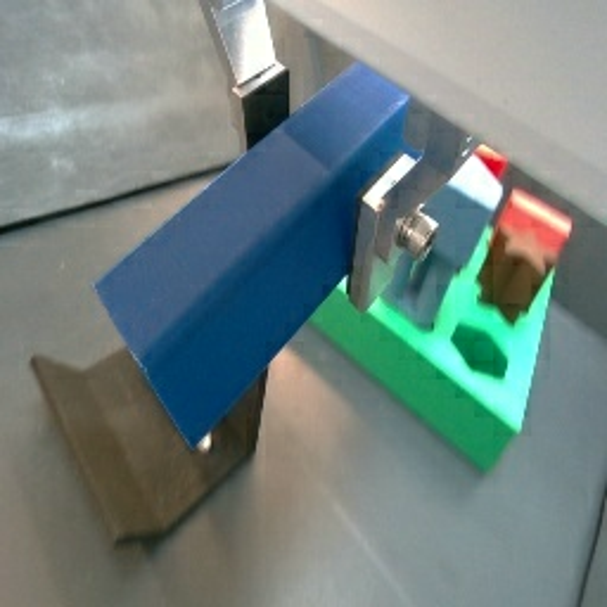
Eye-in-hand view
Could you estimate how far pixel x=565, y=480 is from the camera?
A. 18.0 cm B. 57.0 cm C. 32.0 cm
C
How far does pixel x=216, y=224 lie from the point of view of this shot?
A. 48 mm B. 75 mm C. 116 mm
C
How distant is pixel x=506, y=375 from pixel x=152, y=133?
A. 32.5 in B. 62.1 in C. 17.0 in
C
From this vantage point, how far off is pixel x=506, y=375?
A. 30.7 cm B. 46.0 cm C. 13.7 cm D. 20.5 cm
A
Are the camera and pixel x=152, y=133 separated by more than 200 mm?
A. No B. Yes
B
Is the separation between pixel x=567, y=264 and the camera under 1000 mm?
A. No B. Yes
B
